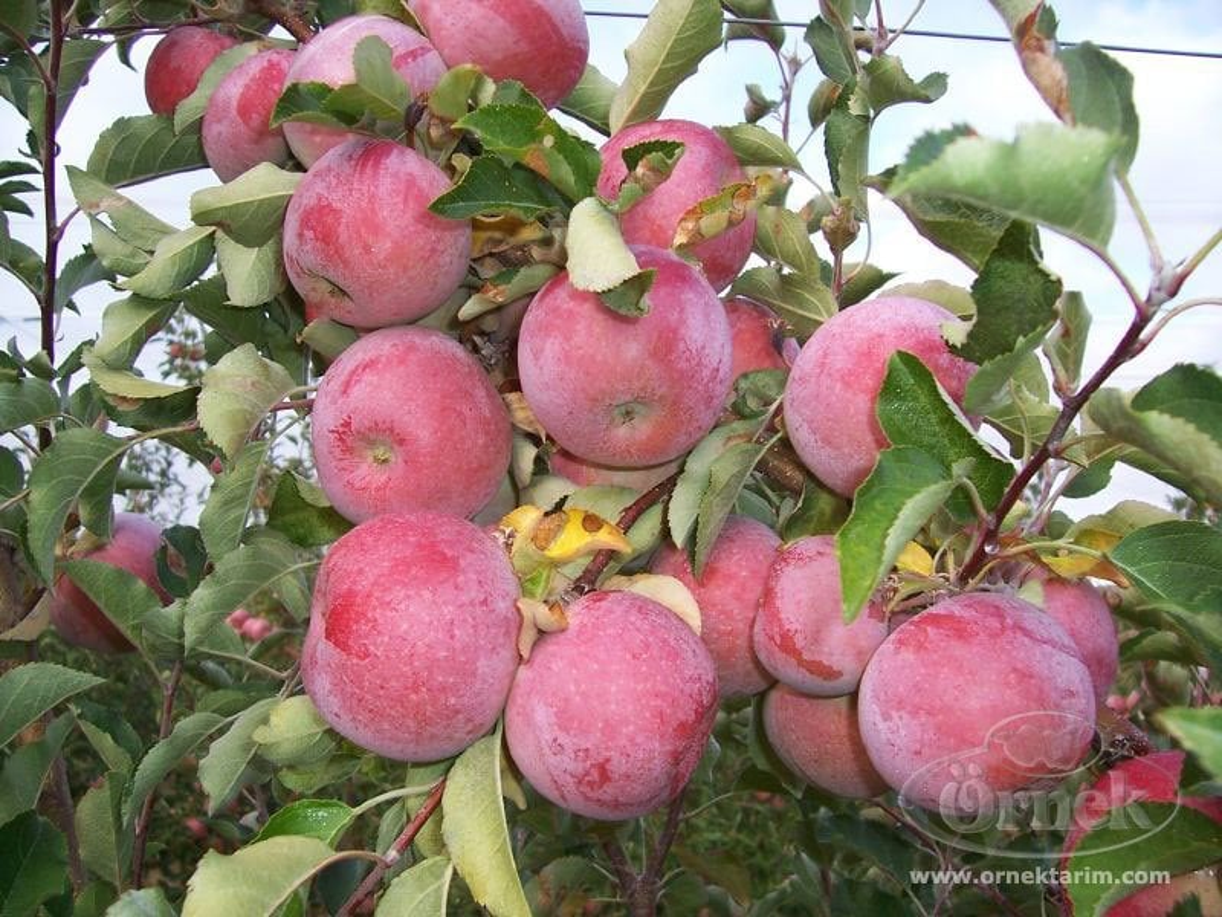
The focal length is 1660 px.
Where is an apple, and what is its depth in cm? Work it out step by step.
Pixel: (411, 635)
Edges: (393, 757), (429, 512)
Size in pixels = sqrt((429 - 393)**2 + (757 - 512)**2) = 248 px
True size ~ 9.2 cm
Distance from the camera = focal length * true size / size in pixels = 1660 * 9.2 / 248 = 61.6 cm
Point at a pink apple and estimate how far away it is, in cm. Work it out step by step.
Pixel: (408, 427)
Edges: (313, 407), (509, 450)
Size in pixels = sqrt((509 - 313)**2 + (450 - 407)**2) = 201 px
True size ~ 8.0 cm
Distance from the camera = focal length * true size / size in pixels = 1660 * 8.0 / 201 = 66.1 cm
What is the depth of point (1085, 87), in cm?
54.2
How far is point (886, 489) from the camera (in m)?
0.551
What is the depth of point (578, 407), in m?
0.644
